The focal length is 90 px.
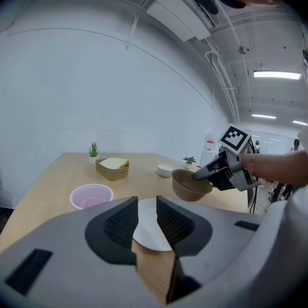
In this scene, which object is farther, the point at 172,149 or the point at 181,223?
the point at 172,149

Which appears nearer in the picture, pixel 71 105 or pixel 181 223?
pixel 181 223

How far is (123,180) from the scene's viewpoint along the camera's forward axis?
36.4cm

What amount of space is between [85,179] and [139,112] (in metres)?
0.926

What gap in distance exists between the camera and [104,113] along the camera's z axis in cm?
76.5

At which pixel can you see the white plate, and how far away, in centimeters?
(148,231), 15.5 centimeters

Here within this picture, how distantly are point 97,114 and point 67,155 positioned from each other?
0.462m

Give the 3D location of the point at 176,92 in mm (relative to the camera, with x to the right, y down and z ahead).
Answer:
(385, -997, 1316)

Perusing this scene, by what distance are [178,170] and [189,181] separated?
47mm

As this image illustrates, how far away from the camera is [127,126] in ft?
3.085

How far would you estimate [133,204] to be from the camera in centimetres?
9.4

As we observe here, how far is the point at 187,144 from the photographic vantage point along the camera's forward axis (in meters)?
1.751

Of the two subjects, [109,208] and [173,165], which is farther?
[173,165]

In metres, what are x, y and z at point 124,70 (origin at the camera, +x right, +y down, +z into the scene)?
(-0.306, -0.945, 0.765)

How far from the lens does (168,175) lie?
0.450m

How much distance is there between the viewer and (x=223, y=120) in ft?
10.780

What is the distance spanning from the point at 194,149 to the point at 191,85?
1401mm

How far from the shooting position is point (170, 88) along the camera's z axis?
4.030 ft

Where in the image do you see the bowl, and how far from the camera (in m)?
(189, 185), 0.261 m
